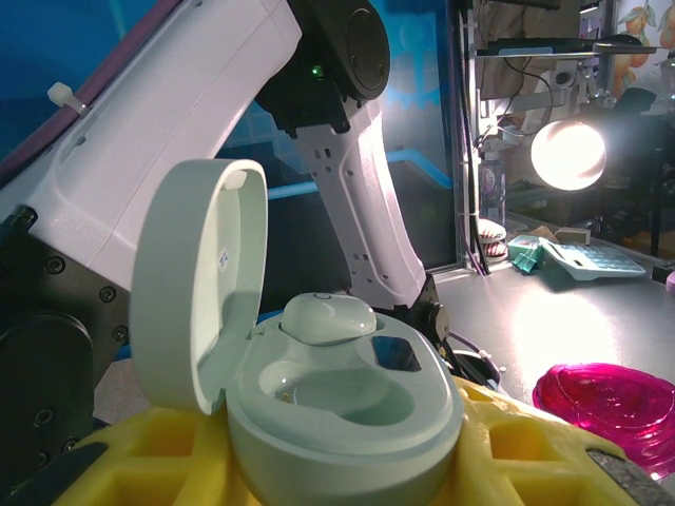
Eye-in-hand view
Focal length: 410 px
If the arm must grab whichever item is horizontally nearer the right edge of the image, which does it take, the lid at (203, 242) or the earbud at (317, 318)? The earbud.
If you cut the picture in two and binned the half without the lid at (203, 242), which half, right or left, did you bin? Right.
